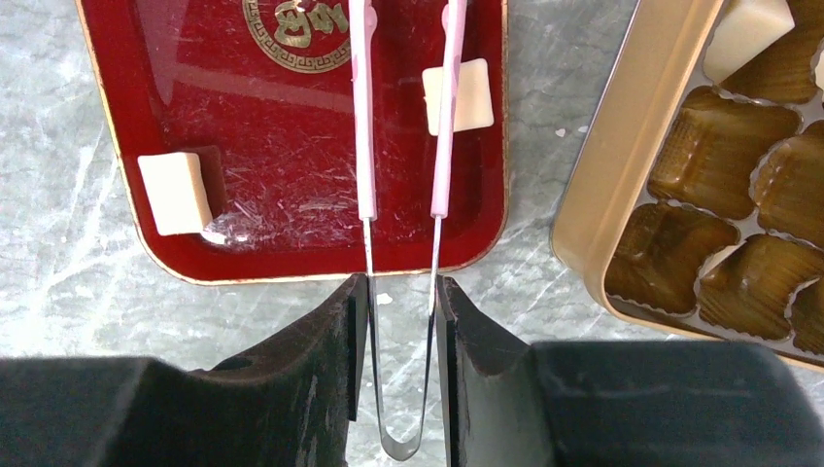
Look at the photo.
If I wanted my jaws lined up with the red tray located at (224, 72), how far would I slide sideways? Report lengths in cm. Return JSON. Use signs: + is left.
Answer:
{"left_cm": 8.2}
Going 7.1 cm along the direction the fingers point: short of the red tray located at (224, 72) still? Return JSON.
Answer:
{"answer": true}
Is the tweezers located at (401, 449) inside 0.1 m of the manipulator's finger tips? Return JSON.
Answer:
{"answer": false}
